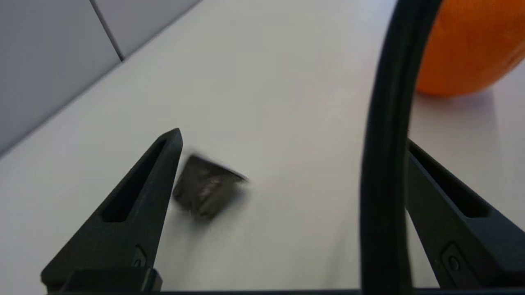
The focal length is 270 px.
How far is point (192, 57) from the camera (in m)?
0.234
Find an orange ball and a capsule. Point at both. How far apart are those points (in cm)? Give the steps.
Orange ball: at (471, 44), depth ≈ 14.4 cm
Capsule: at (206, 189), depth ≈ 13.4 cm
Gap across the image ≈ 16.3 cm
Depth gap = 14.4 - 13.4 = 1.0 cm
Distance = sqrt(gap across the image^2 + depth gap^2) = sqrt(16.3^2 + 1.0^2) = 16.3 cm
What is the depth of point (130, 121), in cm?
18.8
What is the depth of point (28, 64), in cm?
17.1
